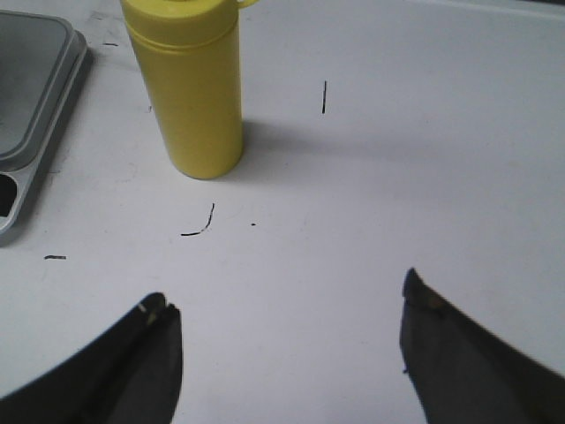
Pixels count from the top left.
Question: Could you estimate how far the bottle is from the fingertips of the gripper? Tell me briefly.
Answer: Straight-line range from the fingertips to the bottle: 6.7 inches.

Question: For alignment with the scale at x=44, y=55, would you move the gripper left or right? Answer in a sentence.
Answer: The lateral correction needed for the scale is to the left.

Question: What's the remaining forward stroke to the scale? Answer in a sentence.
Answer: The axial distance from the jaws to the scale is 11.0 inches.

